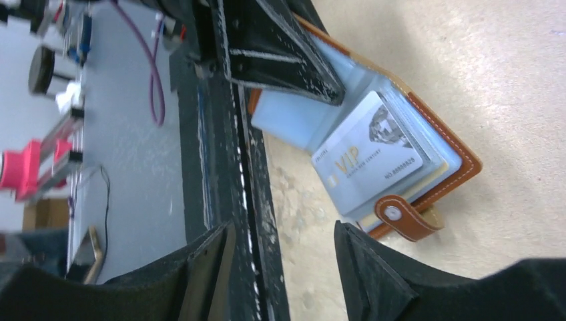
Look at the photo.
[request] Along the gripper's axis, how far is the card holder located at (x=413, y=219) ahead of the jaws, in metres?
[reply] 0.006 m
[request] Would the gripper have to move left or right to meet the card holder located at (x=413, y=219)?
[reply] right
